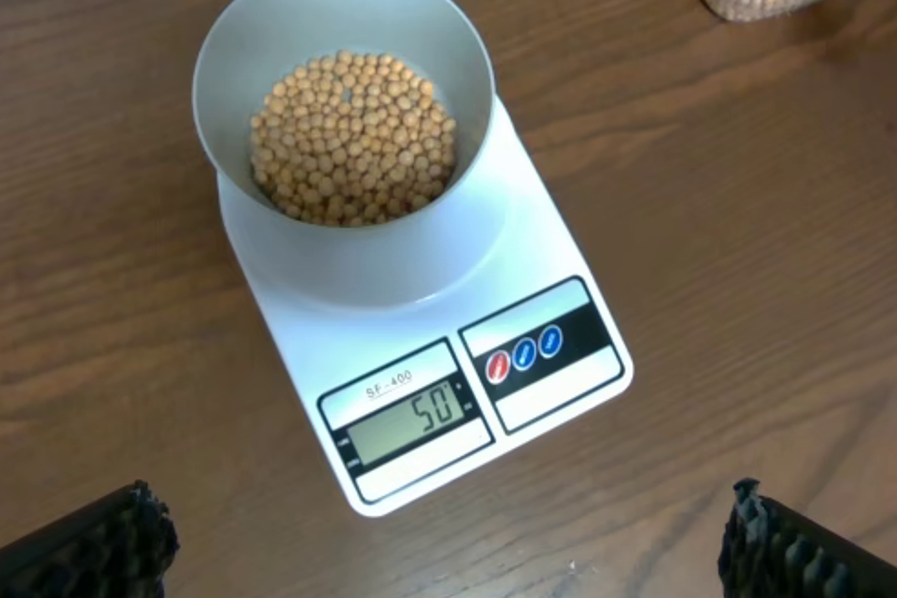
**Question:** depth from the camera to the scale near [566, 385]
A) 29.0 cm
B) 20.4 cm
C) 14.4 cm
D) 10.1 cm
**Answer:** A) 29.0 cm

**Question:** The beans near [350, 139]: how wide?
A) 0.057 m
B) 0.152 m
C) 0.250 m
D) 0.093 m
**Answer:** D) 0.093 m

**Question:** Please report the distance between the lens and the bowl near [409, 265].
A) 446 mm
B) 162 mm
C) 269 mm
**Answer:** C) 269 mm

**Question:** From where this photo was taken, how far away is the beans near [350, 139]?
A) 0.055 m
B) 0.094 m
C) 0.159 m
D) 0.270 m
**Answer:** D) 0.270 m

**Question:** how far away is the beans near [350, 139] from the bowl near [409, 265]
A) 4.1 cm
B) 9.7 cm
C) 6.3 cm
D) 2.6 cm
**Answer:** C) 6.3 cm

